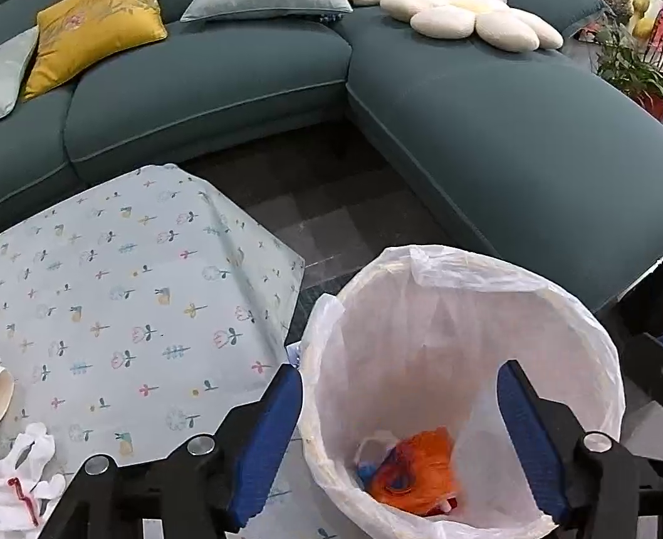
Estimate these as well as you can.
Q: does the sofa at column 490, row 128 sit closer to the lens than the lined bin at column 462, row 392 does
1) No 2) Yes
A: 1
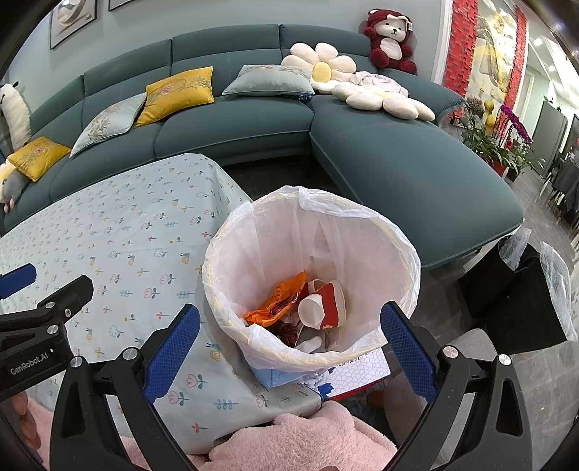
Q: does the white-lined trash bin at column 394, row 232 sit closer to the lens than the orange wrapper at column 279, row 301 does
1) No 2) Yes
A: 2
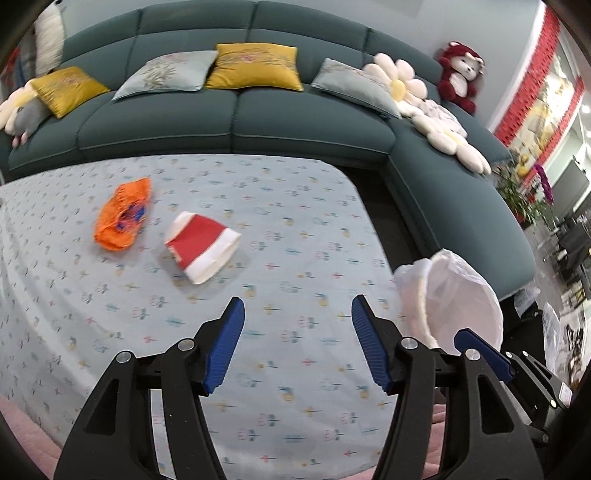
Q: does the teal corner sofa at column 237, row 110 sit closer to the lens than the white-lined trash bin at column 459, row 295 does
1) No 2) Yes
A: 1
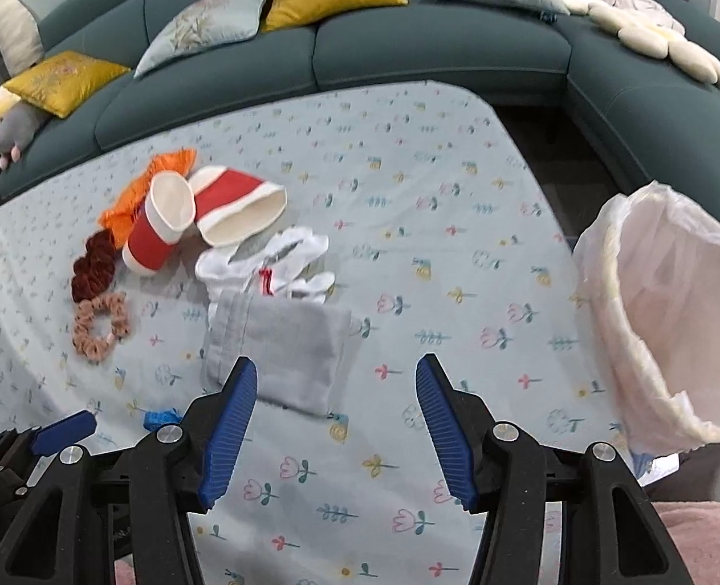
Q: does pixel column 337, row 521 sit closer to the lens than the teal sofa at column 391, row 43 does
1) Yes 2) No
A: 1
